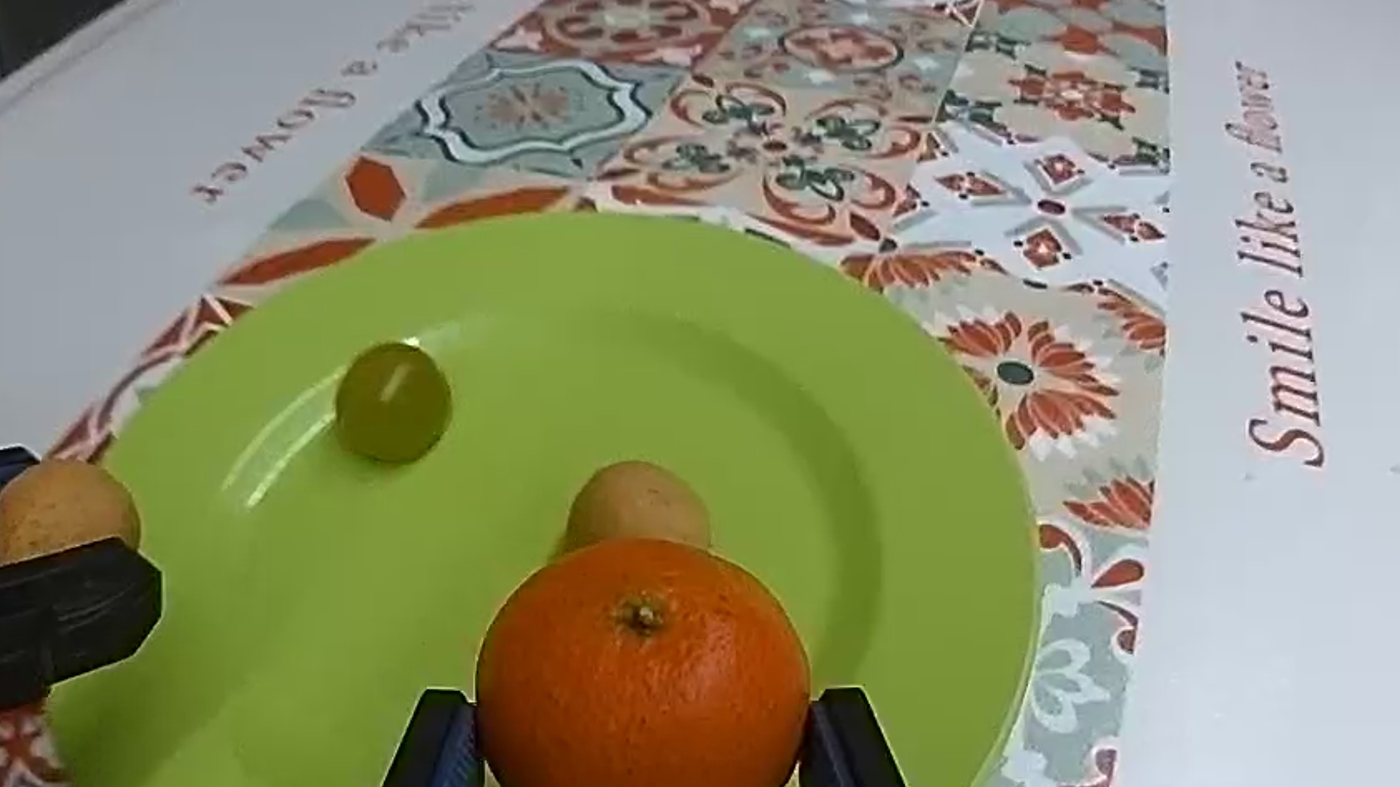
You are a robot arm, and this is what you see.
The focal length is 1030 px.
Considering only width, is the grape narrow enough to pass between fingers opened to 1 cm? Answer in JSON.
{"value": false}

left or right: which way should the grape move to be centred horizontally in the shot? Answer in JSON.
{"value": "right"}

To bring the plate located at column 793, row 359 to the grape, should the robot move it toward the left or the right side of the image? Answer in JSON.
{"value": "left"}

